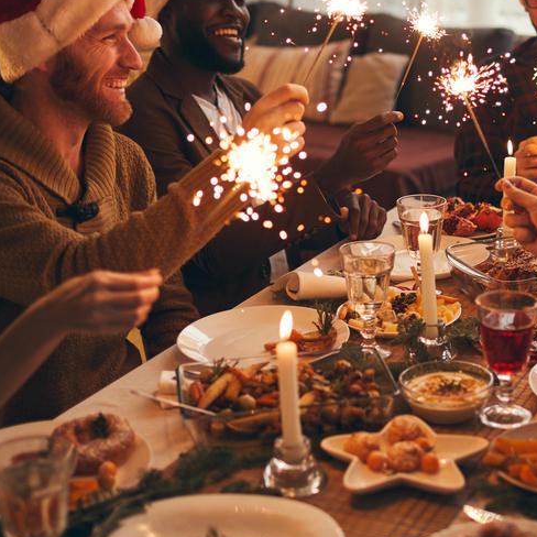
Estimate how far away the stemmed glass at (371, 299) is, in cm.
196.6
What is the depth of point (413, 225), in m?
2.314
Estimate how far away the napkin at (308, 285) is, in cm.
218.2
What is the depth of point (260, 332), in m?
2.006
